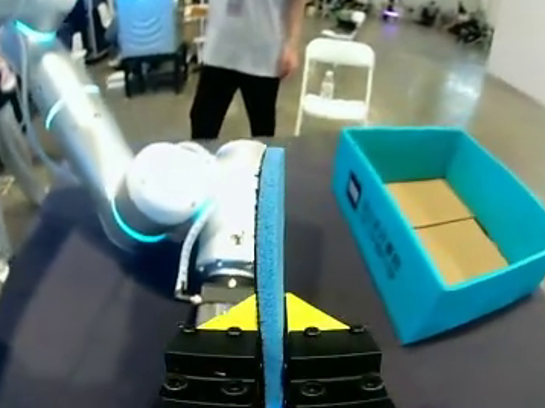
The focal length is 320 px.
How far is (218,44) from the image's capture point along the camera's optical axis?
125.6 centimetres

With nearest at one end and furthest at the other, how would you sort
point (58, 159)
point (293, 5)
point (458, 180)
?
point (458, 180)
point (293, 5)
point (58, 159)

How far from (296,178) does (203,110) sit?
96.5 centimetres

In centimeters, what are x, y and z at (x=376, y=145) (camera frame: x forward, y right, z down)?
(60.4, 20.7, -11.4)

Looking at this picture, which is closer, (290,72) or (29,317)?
(29,317)

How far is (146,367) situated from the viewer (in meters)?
0.36

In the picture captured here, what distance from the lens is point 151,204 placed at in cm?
35.0

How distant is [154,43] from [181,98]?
25.37 inches

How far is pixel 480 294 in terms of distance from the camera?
338 millimetres

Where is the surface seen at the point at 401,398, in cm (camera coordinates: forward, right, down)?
(33.2, 16.2, 25.2)

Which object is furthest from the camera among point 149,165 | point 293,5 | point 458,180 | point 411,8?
point 411,8

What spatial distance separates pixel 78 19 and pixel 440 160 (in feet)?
15.65

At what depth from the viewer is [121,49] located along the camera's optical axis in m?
2.71

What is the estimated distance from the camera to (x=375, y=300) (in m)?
0.45

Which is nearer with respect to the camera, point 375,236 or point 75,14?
point 375,236

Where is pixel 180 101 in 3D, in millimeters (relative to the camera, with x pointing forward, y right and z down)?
(3011, -931, -1021)

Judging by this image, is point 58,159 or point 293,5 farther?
point 58,159

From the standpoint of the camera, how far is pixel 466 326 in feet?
1.32

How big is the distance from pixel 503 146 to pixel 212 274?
10.709 ft

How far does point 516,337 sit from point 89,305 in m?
0.68

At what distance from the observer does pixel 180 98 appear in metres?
3.06

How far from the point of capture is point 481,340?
0.38 metres

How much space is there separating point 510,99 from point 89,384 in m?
5.40
